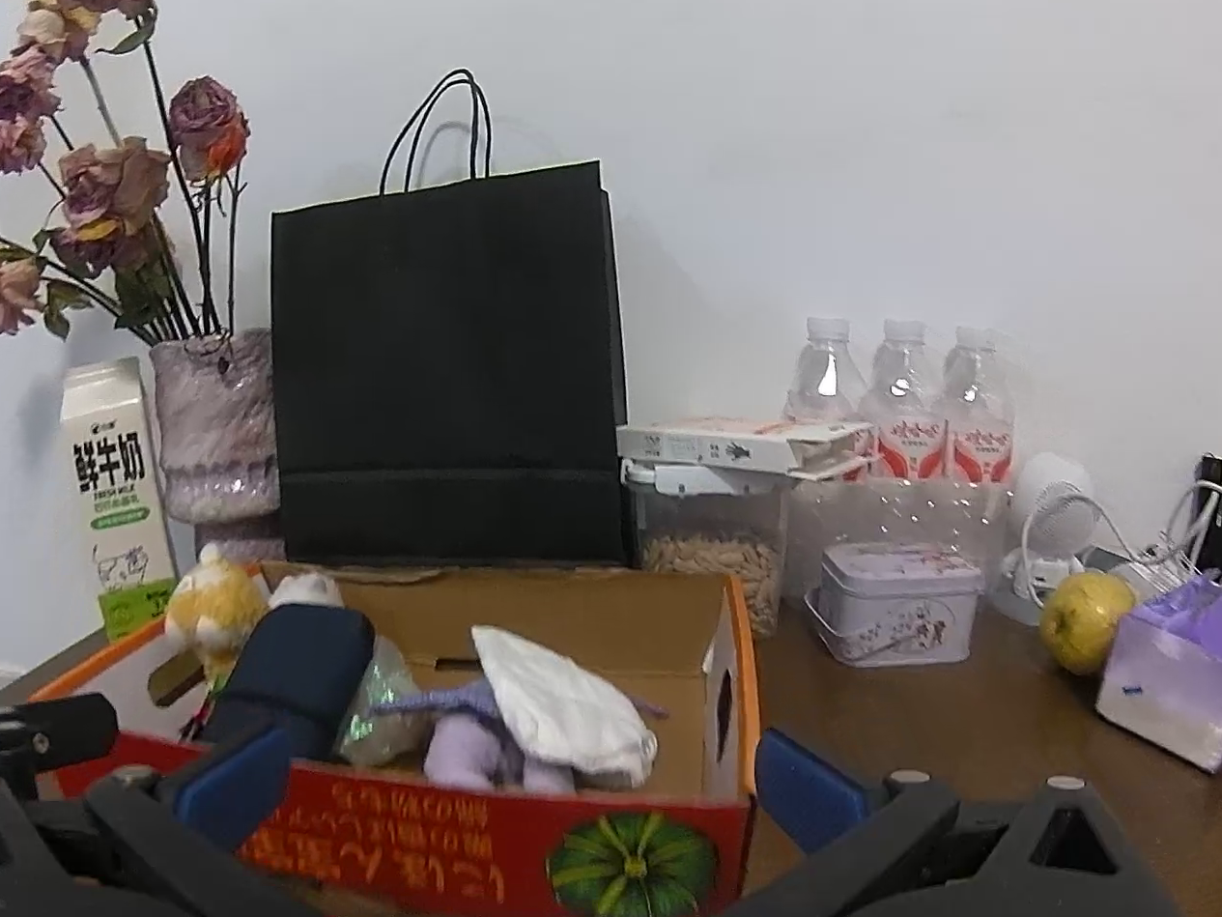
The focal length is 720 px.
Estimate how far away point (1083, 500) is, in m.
0.418
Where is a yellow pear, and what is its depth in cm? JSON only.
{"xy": [1078, 624], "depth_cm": 35.2}
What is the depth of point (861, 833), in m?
0.072
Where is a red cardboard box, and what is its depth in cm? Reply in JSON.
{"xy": [659, 851], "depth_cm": 21.8}
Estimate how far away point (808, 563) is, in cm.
49.8
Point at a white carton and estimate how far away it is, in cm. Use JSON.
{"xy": [106, 428], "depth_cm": 48.8}
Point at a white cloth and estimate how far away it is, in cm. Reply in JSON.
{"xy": [562, 711], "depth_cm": 27.8}
